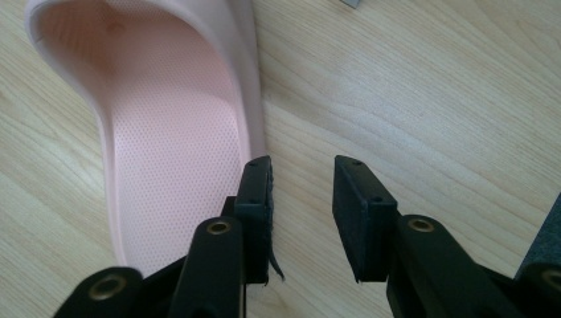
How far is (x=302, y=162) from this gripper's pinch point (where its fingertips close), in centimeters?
7.0

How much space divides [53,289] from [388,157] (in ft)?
0.73

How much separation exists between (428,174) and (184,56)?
16.6cm

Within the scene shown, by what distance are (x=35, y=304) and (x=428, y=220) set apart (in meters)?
0.23

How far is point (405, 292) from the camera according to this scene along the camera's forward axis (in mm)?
69

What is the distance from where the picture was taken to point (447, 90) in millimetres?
185

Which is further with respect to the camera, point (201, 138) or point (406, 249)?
point (201, 138)

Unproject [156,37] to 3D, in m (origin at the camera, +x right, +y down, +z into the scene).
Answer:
(-0.077, -0.076, 0.179)

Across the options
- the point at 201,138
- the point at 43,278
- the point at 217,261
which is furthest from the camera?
the point at 43,278

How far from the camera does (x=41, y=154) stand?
0.19m

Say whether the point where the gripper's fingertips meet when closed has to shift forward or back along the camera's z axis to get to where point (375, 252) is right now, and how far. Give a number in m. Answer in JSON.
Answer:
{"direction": "back", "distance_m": 0.034}

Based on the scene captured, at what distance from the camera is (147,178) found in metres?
0.15

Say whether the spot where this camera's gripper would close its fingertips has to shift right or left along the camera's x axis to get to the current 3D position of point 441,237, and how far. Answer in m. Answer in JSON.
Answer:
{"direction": "right", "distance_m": 0.029}

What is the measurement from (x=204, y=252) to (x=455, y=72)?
0.642 ft

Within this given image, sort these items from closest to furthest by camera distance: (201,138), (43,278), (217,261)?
(217,261) → (201,138) → (43,278)

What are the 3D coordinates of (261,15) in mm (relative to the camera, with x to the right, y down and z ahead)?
(-13, -99, 198)

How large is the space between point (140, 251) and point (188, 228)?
2.8cm

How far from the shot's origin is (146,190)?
15.3cm

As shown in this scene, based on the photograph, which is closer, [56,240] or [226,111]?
[226,111]

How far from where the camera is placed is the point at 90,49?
15.1cm

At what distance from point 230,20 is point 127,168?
3.79 inches

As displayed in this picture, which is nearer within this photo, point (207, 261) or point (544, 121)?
point (207, 261)

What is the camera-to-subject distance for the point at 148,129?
159 mm

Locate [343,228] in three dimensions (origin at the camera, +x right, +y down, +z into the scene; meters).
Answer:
(0.021, 0.023, 0.096)

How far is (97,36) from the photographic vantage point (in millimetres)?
159

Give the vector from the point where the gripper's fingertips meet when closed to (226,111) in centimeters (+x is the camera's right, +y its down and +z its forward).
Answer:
(-3.8, -3.2, 4.7)

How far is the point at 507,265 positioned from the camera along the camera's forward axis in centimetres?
16.8
